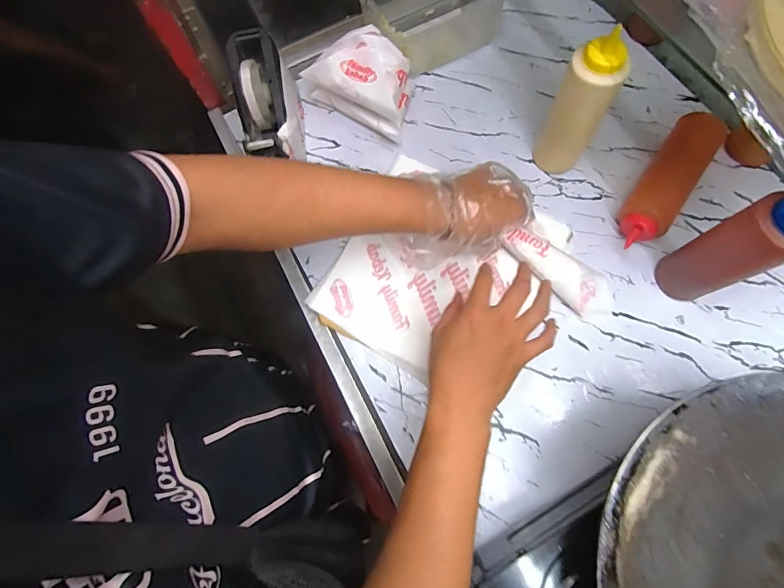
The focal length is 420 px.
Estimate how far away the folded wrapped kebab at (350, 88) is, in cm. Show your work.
Edges: (301, 72), (401, 126)
Physical span ≈ 16.1 cm
Span in the image = √((401 − 301)² + (126 − 72)²) = 114 px
Depth = focal length × physical span / span in the image = 420 × 16.1 / 114 = 59.3 cm
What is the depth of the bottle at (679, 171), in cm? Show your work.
Edges: (712, 114), (625, 247)
Physical span ≈ 20.5 cm
Span in the image = √((712 − 625)² + (247 − 114)²) = 159 px
Depth = focal length × physical span / span in the image = 420 × 20.5 / 159 = 54.2 cm
